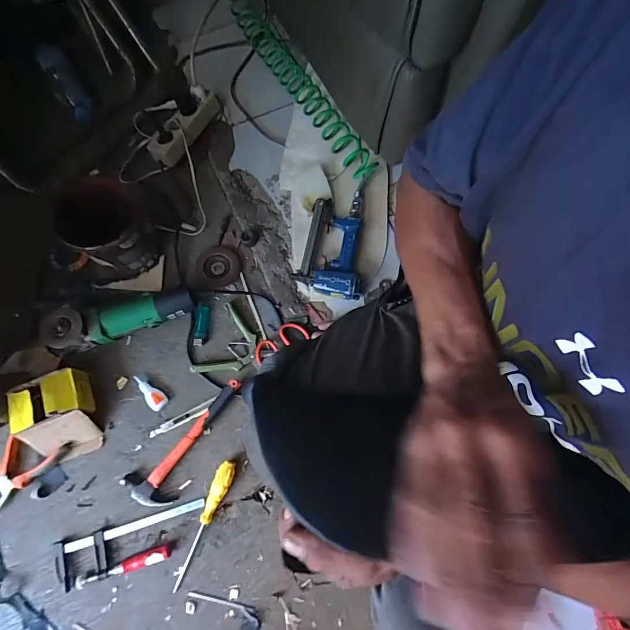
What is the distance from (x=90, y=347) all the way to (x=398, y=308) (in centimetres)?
60.9

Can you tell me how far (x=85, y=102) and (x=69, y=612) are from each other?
0.993 metres

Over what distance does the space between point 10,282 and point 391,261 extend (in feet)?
2.830

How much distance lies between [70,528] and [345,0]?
1216 millimetres

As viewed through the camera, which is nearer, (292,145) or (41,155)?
(292,145)

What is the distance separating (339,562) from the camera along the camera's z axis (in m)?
0.263

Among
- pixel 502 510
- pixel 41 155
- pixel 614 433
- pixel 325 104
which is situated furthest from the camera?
pixel 41 155

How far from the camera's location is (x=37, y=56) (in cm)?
81.3

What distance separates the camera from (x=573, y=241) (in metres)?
0.215

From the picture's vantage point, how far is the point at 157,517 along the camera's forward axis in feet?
2.137

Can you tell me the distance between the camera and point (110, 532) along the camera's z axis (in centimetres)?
64.0

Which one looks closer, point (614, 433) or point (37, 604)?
point (614, 433)

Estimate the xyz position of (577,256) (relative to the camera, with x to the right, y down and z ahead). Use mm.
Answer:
(152, -34, 214)

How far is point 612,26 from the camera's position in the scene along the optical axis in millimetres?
186

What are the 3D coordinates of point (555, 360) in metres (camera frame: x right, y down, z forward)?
(0.168, 0.032, 0.257)

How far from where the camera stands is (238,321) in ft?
2.444

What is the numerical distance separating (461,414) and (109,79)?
1050mm

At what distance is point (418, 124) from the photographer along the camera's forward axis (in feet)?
2.169

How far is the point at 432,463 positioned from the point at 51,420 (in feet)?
2.226

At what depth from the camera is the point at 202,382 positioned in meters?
0.720

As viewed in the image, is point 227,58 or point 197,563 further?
point 227,58

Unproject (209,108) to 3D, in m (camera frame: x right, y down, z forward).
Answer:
(-0.238, -0.467, 0.832)

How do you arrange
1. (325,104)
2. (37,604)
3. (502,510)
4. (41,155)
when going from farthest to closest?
(41,155)
(325,104)
(37,604)
(502,510)
